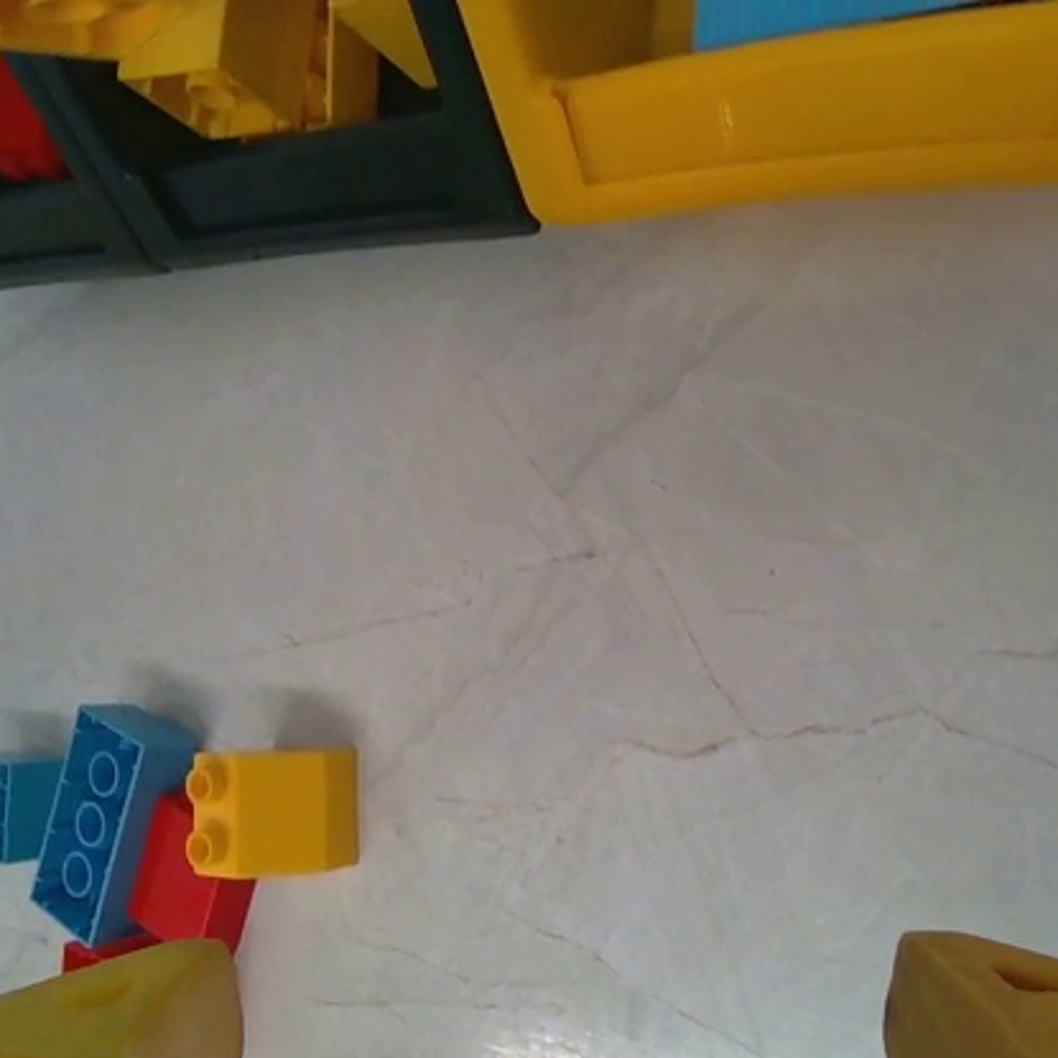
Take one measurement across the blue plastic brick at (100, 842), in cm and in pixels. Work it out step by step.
Actual size ≈ 6.7 cm
Edge pixels: (72, 928), (143, 713)
Apparent size = √((143 - 72)² + (928 - 713)²) = 226 px
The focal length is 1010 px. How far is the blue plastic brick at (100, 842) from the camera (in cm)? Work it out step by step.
Distance = focal length × actual size / apparent size = 1010 × 6.7 / 226 = 29.9 cm
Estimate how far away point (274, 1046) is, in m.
0.282
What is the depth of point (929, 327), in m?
0.204
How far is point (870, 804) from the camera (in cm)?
20.5
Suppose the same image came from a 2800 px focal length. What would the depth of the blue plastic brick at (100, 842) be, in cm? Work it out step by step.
Distance = focal length × actual size / apparent size = 2800 × 6.7 / 226 = 83.0 cm
